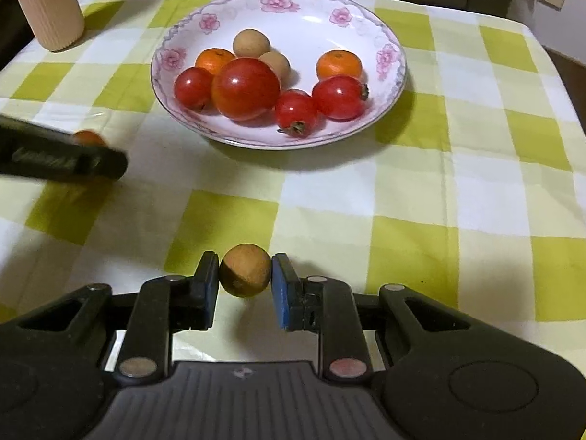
1. Does the flowered bowl at <304, 23> have to move farther from or closer to the camera to get to the brown fruit at <245, 266>?
closer
2. Does the brown fruit at <245, 266> have to move farther from or closer to the camera to get to the small tan fruit at <251, 43>?
farther
3. The tomato at <245, 88> doesn't move. Which direction in the frame, up or down, does the brown fruit at <245, 266> have to travel to reach it?
up
4. Which way in the image, up or down, should the robot move the brown fruit at <245, 266> to put it at the flowered bowl at <304, 23>?
up
